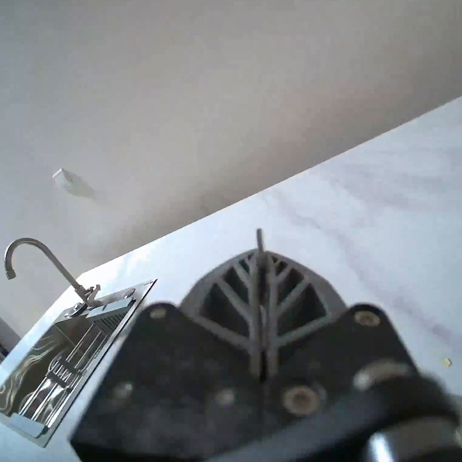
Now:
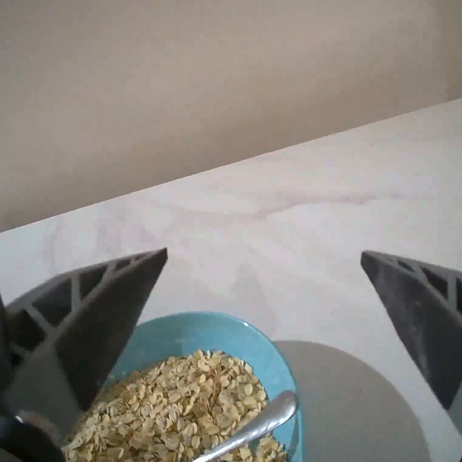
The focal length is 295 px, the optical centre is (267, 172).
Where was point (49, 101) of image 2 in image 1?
[233, 79]
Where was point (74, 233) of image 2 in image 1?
[312, 197]
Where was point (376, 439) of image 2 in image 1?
out of view
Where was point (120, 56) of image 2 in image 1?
[302, 15]
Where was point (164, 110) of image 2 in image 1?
[356, 62]
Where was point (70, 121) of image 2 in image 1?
[259, 95]
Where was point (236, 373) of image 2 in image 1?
out of view
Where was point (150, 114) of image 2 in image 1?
[341, 69]
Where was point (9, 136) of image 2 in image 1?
[196, 124]
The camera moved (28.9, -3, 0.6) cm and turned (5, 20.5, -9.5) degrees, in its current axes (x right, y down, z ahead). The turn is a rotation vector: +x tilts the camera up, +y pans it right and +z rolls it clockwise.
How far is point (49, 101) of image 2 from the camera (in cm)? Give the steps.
Match in image 1: (233, 79)
Lens distortion: too large to triangulate
Depth ≈ 81.0 cm
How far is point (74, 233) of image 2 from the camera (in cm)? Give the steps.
Match in image 1: (312, 197)
Lens distortion: too large to triangulate
Depth ≈ 62.7 cm
